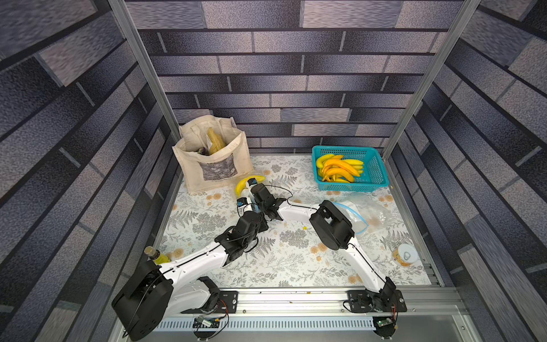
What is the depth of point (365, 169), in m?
1.162
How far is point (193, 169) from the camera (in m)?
0.931
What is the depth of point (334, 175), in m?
1.036
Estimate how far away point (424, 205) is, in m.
0.946
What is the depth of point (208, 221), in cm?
96.7
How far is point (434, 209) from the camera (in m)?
0.886
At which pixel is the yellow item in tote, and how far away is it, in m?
(218, 142), 0.956 m
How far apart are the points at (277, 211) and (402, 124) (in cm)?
82.2
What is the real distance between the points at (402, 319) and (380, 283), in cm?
18.8
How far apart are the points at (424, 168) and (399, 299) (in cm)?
56.5
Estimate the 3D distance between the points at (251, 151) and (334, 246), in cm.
80.1
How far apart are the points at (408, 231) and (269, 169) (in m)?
0.738
